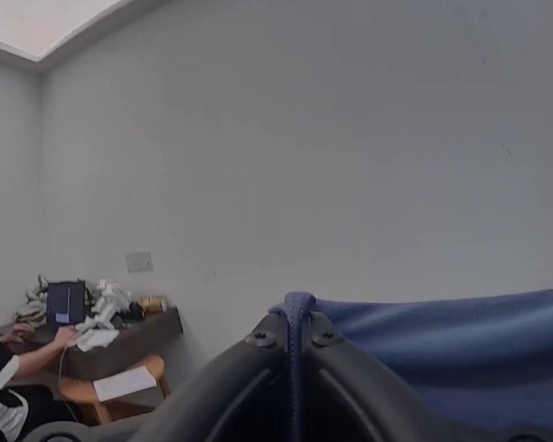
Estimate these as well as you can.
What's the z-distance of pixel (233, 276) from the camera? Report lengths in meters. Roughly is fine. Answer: ~1.49 meters
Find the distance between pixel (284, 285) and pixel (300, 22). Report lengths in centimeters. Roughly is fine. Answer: ~119 centimeters
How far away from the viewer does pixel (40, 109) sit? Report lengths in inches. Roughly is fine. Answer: ~72 inches
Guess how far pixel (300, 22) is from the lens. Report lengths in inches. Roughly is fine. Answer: ~51 inches
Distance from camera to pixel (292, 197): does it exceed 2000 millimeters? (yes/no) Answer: no
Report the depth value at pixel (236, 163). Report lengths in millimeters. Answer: ~1435 millimeters
